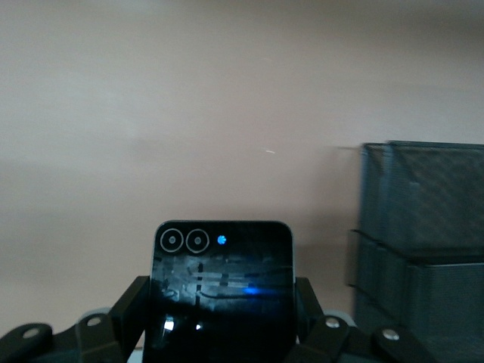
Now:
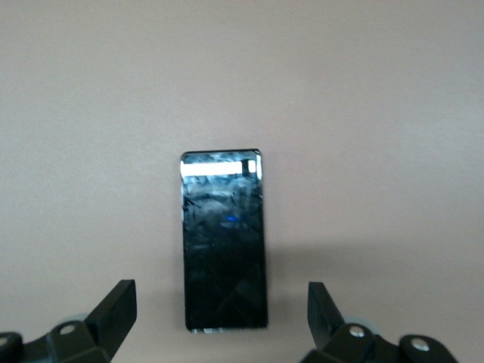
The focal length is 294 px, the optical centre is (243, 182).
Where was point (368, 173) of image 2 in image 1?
[176, 206]
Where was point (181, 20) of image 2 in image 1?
[55, 82]
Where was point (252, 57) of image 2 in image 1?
[104, 117]
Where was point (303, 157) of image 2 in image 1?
[132, 191]
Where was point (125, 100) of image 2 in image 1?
[9, 137]
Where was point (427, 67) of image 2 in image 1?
[230, 139]
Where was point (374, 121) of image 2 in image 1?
[186, 172]
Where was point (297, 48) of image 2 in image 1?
[138, 114]
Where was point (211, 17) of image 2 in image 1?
[78, 83]
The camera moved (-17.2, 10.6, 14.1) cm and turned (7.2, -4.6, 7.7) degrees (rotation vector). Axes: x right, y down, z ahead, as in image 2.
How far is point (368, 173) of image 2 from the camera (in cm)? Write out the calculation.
In image 1: (176, 206)
Lens distortion: small
Corrected for the turn = (176, 206) rotated by (-7.2, 4.6, -7.7) degrees = (206, 250)
Parallax in x = 206 - 368 = -162 px
Pixels from centre = 206 - 243 = -37 px
Depth = (focal length × move right - pixels from centre × move ahead) / parallax = (294 × (-17.2) - (-37) × 14.1) / (-162) = (-5056.8 - (-521.7)) / (-162) = -4535.1 / (-162) = 28.0 cm
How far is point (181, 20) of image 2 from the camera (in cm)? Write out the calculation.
In image 1: (55, 82)
Lens distortion: small
Corrected for the turn = (55, 82) rotated by (-7.2, 4.6, -7.7) degrees = (83, 148)
Parallax in y = 148 - 20 = 128 px
Pixels from centre = 148 - 182 = -34 px
Depth = (focal length × move down - pixels from centre × move ahead) / parallax = (294 × 10.6 - (-34) × 14.1) / 128 = (3116.4 - (-479.4)) / 128 = 3595.8 / 128 = 28.1 cm
